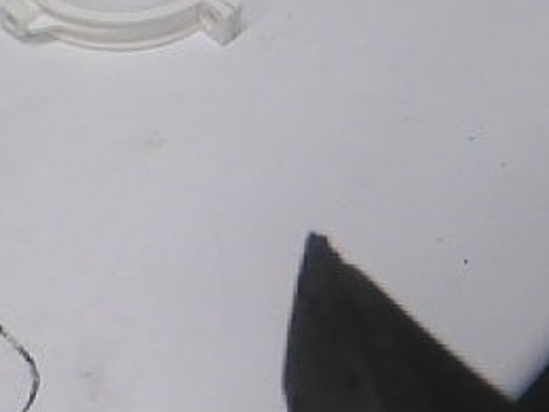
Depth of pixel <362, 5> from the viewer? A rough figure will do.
About 51 centimetres.
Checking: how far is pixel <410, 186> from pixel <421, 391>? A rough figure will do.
About 36 centimetres.
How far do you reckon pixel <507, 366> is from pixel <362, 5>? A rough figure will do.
About 19 centimetres.
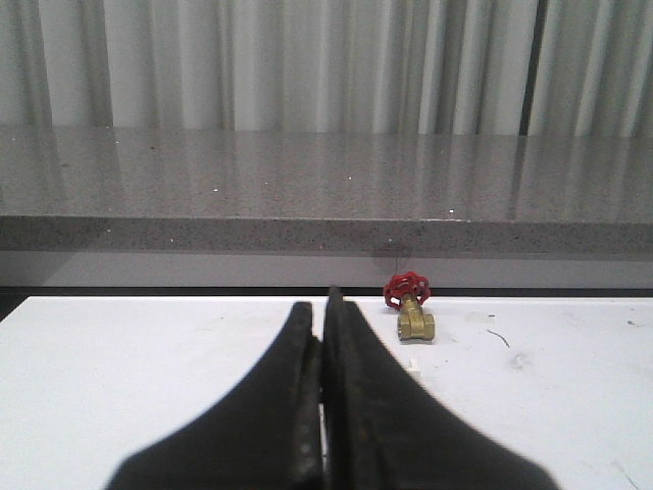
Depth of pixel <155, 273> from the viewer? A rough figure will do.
About 58 centimetres.
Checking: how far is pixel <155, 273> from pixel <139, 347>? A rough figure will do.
About 12 centimetres.
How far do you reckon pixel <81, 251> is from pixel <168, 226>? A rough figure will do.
About 10 centimetres.
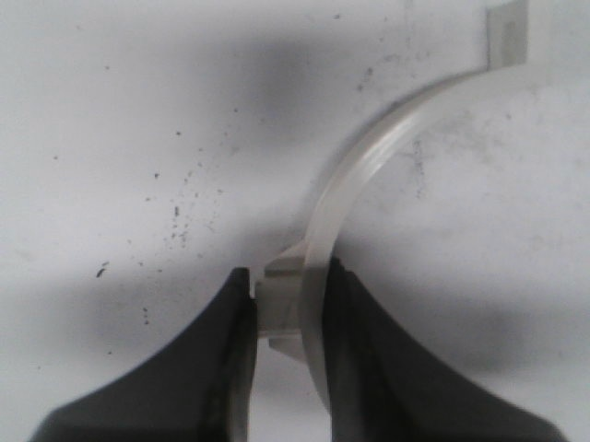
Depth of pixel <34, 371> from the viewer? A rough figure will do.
About 14 centimetres.
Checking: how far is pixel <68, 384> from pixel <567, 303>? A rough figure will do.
About 15 centimetres.
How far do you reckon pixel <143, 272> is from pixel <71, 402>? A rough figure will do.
About 7 centimetres.
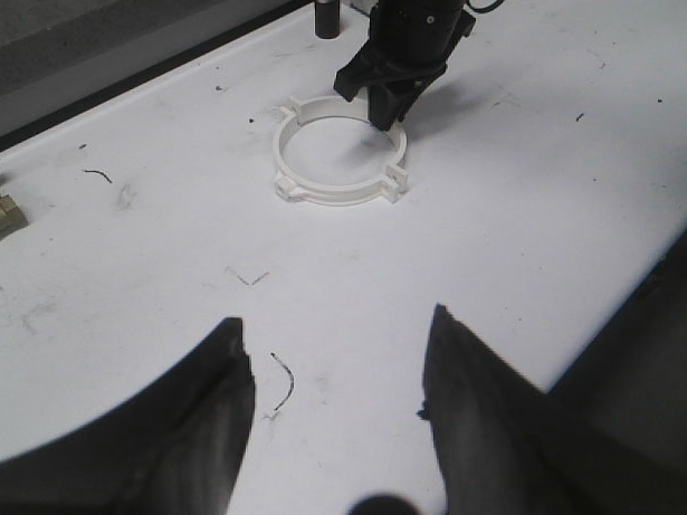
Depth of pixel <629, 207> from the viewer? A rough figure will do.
About 48 centimetres.
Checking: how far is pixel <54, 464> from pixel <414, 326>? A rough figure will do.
About 36 centimetres.
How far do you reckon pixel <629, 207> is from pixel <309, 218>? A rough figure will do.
About 28 centimetres.
